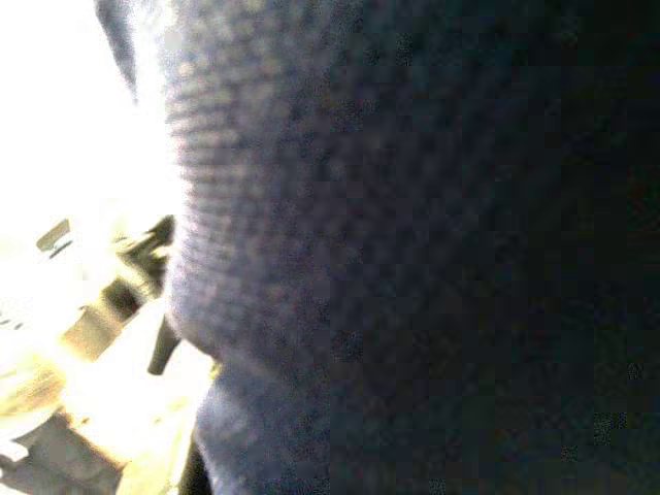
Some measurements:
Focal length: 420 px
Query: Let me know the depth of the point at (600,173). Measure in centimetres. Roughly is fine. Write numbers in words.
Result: six centimetres
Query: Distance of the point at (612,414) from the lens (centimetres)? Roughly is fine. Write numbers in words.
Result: seven centimetres
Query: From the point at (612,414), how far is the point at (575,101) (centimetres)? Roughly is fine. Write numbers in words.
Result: five centimetres
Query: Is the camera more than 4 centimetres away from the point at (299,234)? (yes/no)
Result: yes
